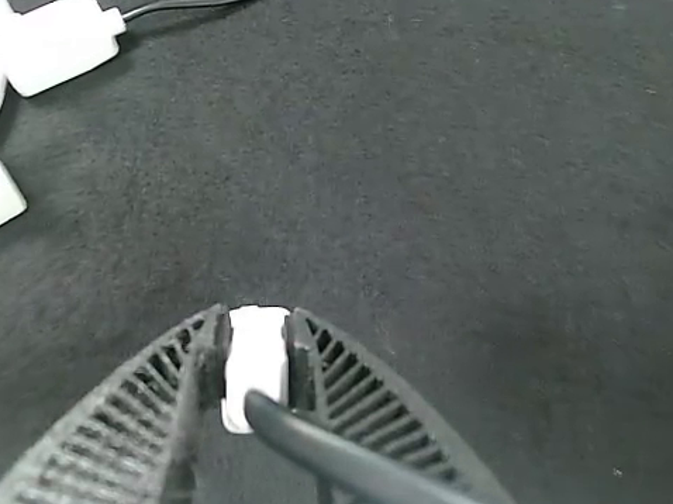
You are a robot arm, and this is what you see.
Which is farther away in this picture, the small white plug @ <255, 359> or the point at <501, 254>?
The point at <501, 254>, it's more distant.
Report the depth value at the point at <252, 118>.
272 millimeters from the camera.
How far back from the lens is the point at <331, 263>?
About 244 millimeters from the camera.
Which lies at the greater depth: the point at <366, 223> or the point at <169, 437>?
Probably the point at <366, 223>.
what depth is the point at <637, 102> at
266 millimeters, roughly.
